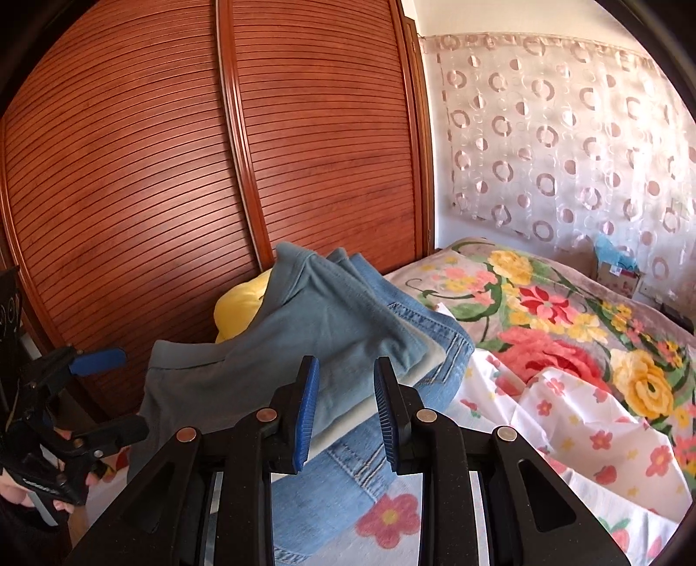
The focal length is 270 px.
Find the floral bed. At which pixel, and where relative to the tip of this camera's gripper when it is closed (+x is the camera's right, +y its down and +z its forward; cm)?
[561,330], offset (66.8, 5.9, 50.8)

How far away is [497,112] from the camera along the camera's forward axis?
3.749ft

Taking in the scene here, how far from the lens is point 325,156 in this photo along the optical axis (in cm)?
81.9

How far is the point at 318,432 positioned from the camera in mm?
137

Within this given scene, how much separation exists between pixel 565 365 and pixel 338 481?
0.716m

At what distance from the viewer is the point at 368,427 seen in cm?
16.0

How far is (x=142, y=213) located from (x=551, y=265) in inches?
57.55

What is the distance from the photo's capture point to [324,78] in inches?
27.01

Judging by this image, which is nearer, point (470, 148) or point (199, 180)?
point (199, 180)

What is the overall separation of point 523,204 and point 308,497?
69.06 inches

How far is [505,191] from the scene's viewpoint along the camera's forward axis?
1366 millimetres

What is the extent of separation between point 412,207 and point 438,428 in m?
1.266

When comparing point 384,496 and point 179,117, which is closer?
point 384,496

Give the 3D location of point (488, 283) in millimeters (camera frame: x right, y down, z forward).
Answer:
(528, -60, 900)

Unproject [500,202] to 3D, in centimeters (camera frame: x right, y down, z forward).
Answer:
(98.2, -61.7, 142.8)

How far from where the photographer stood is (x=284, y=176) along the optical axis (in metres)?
0.750

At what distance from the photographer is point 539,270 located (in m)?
0.909

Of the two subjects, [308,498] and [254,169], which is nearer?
[308,498]
